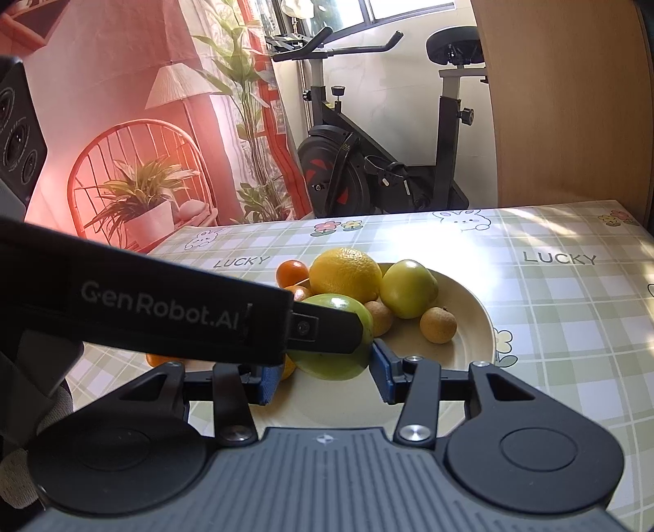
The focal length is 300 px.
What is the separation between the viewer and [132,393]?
64mm

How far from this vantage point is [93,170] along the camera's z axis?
543mm

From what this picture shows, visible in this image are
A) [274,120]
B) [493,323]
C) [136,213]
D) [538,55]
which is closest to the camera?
[493,323]

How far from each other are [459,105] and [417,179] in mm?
311

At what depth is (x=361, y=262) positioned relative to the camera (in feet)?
0.77

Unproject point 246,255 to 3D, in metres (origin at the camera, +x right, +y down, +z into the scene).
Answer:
(-0.112, -0.022, 0.430)

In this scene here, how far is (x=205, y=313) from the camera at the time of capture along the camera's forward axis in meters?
0.07

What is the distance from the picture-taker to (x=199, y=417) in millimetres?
201

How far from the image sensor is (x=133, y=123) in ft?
1.95

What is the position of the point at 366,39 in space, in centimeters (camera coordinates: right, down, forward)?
(17.7, -97.7, 101.0)

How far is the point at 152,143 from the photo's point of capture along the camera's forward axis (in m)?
0.65

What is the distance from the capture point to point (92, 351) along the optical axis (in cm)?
30.9

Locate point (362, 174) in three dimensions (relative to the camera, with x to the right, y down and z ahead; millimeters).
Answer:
(144, -365, 1120)

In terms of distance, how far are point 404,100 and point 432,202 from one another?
0.50 metres

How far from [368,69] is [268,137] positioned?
557 millimetres

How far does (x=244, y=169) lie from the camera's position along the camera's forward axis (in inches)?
37.17

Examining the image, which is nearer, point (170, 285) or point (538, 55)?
point (170, 285)

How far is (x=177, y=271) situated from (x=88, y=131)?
0.76 meters

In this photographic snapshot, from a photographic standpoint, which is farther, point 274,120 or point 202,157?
point 274,120

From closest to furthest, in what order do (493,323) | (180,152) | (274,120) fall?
1. (493,323)
2. (180,152)
3. (274,120)

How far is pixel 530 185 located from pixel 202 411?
56.8cm

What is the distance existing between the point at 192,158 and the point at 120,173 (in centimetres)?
21.0

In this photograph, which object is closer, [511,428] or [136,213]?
[511,428]
